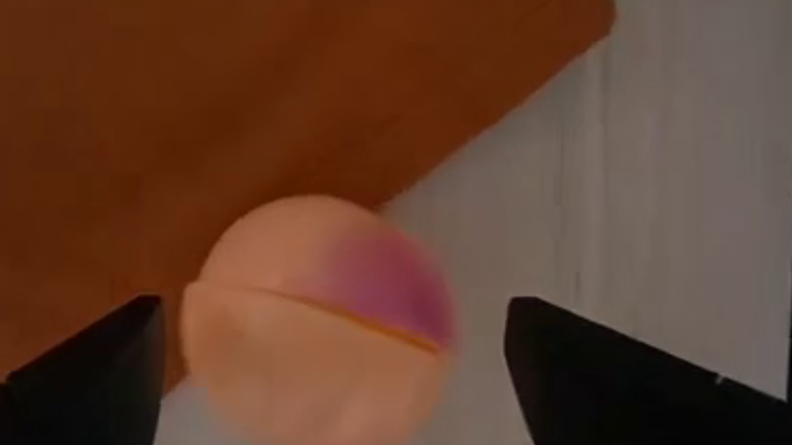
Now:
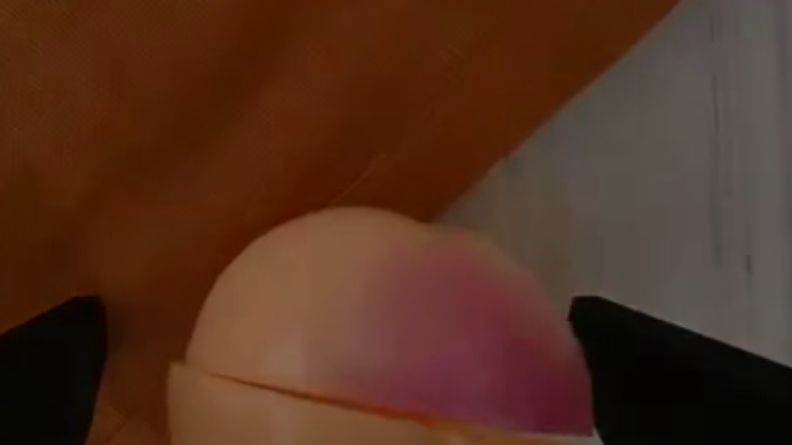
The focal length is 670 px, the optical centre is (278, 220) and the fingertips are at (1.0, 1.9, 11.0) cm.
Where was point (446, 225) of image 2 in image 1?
[383, 214]
